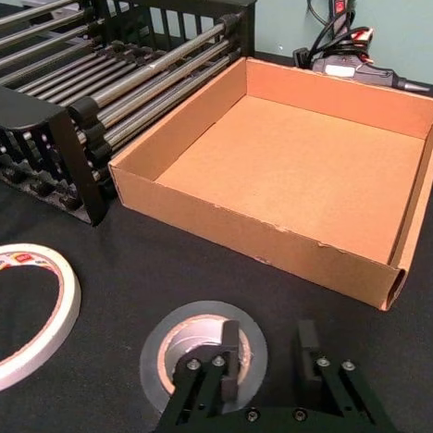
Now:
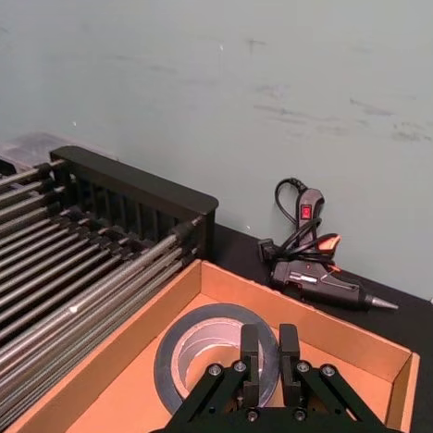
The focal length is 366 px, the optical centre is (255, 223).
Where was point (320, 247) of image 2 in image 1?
[354, 38]
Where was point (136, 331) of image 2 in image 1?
[200, 108]
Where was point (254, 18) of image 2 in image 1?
out of view
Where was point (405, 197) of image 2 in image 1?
out of view
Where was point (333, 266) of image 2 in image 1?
[367, 59]
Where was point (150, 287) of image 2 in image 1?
[205, 73]
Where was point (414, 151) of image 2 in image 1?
out of view
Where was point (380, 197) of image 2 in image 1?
out of view
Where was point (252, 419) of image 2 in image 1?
on the gripper
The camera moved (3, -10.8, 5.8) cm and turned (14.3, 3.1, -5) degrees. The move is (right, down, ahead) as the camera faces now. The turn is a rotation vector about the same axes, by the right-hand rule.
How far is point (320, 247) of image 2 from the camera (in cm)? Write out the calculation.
In image 1: (354, 38)
Lens distortion: small
Without the rotation = (354, 38) rotated by (-14.3, -3.1, 5) degrees = (336, 151)
Parallax in y = 151 − 247 = -96 px
Pixels from centre = 151 − 223 = -72 px
Depth = (focal length × move down − pixels from centre × move ahead) ÷ parallax = (366 × (-10.8) − (-72) × 5.8) ÷ (-96) = (-3952.8 − (-417.6)) ÷ (-96) = -3535.2 ÷ (-96) = 36.8 cm
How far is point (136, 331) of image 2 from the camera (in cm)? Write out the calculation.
In image 1: (200, 108)
Lens distortion: small
Without the rotation = (200, 108) rotated by (-14.3, -3.1, 5) degrees = (189, 197)
Parallax in y = 197 − 331 = -134 px
Pixels from centre = 197 − 223 = -26 px
Depth = (focal length × move down − pixels from centre × move ahead) ÷ parallax = (366 × (-10.8) − (-26) × 5.8) ÷ (-134) = (-3952.8 − (-150.8)) ÷ (-134) = -3802 ÷ (-134) = 28.4 cm
